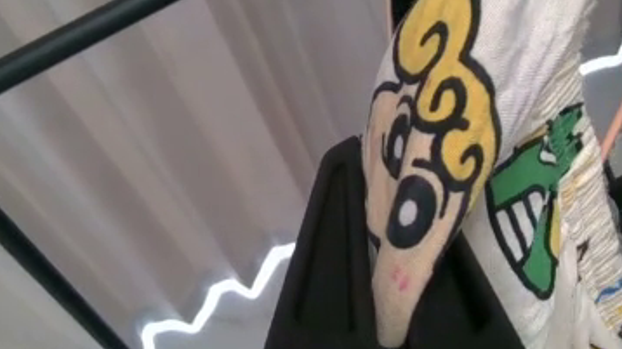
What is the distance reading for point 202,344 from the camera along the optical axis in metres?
1.58

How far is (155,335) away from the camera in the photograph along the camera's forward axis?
157.9 cm

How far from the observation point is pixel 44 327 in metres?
1.36

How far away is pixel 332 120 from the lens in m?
1.46

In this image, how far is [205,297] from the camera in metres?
1.61

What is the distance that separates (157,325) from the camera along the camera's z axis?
157.1 centimetres

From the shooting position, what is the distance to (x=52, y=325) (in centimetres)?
137.1
